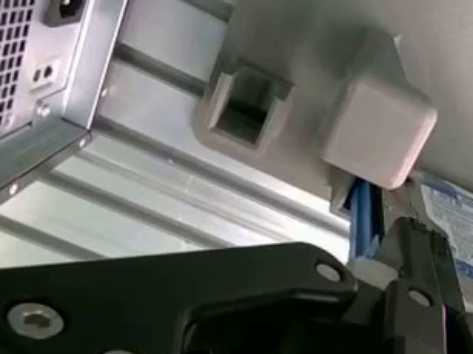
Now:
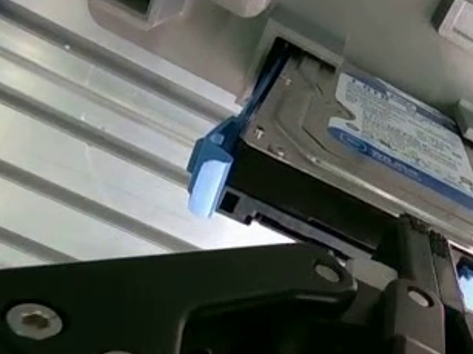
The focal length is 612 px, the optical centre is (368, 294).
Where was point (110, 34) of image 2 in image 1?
[209, 149]
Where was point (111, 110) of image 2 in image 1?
[207, 211]
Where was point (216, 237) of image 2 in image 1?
hidden
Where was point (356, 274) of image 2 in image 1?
on the gripper
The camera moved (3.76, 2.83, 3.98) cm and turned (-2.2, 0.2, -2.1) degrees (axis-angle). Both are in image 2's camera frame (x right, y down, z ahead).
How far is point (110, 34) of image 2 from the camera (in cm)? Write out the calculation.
Same point in image 1: (209, 149)
Lens distortion: small
Without the rotation = (209, 149) rotated by (2.2, -0.2, 2.1) degrees = (211, 118)
Shift in x = 211 - 110 = 101 px
Pixels from centre = 211 - 368 = -157 px
Depth = (focal length * move right - pixels from centre * move ahead) / shift = (612 * 3.76 - (-157) * 3.98) / 101 = (2301.12 - (-624.86)) / 101 = 2925.98 / 101 = 29.0 cm
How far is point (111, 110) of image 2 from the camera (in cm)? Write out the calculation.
Same point in image 1: (207, 211)
Lens distortion: small
Without the rotation = (207, 211) rotated by (2.2, -0.2, 2.1) degrees = (207, 181)
Shift in x = 207 - 111 = 96 px
Pixels from centre = 207 - 368 = -161 px
Depth = (focal length * move right - pixels from centre * move ahead) / shift = (612 * 3.76 - (-161) * 3.98) / 96 = (2301.12 - (-640.78)) / 96 = 2941.9 / 96 = 30.6 cm
